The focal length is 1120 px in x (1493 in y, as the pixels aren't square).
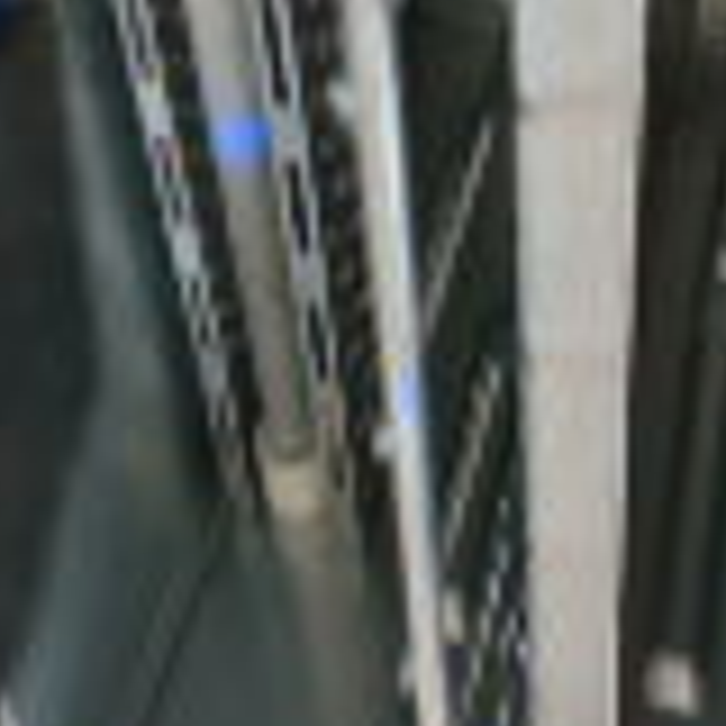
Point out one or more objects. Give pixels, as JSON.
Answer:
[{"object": "pale bar", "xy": [576, 304]}]

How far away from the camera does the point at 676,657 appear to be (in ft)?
0.686

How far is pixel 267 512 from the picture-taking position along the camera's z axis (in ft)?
0.769

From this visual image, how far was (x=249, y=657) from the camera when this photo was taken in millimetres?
218

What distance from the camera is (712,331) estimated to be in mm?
253

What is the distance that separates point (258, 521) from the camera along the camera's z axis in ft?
0.766
